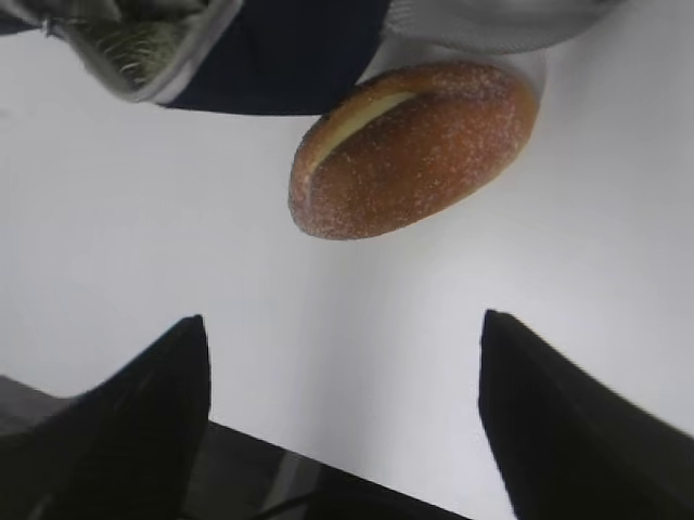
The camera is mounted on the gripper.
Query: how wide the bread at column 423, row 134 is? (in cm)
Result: 6 cm wide.
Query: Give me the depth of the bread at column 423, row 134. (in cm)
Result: Roughly 20 cm.
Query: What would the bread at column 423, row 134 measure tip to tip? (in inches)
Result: It's about 4 in long.
